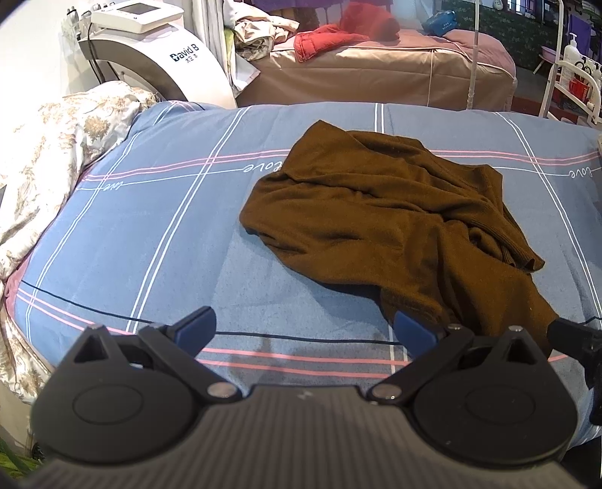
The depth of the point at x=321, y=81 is 38.4 in.
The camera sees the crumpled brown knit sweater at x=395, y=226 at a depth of 11.4 in.
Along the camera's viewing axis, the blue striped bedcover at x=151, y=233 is 14.0 in out.
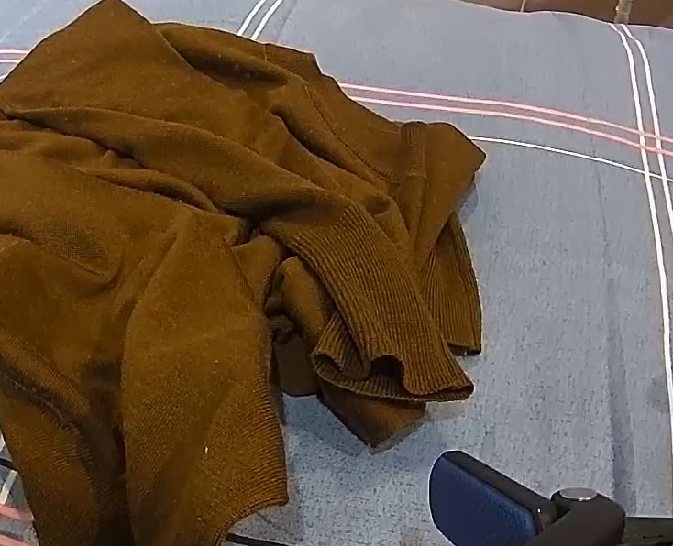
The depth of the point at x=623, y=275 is 13.0 in.
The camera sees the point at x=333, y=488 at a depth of 9.8 in.
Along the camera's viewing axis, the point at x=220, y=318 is 9.6 in out.
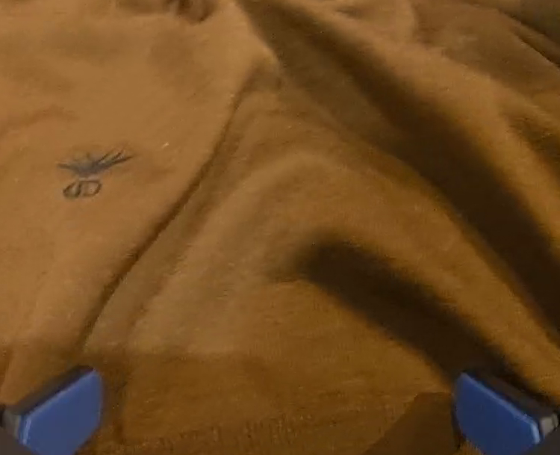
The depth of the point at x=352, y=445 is 5.3 in.
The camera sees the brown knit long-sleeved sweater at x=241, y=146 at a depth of 7.1 in.
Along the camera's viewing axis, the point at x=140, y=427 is 5.1 in out.
